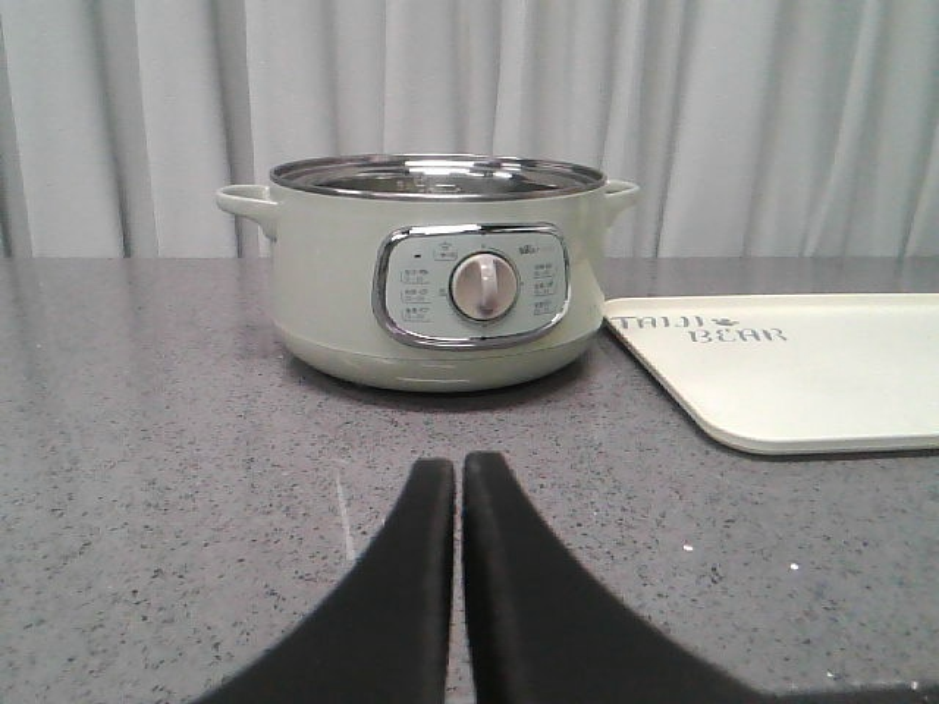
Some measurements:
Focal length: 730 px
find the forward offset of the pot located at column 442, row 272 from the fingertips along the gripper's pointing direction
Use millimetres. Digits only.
299
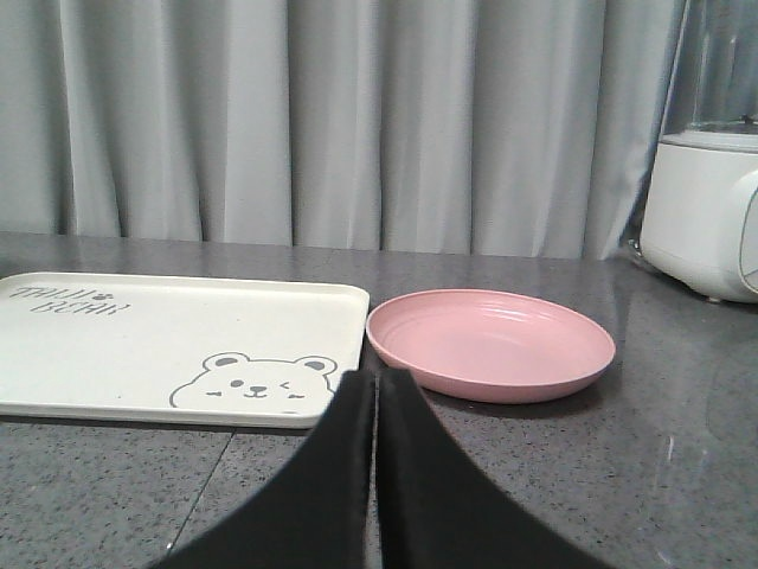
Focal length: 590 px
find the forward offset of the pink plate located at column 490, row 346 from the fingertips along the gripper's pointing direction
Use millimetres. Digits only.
346
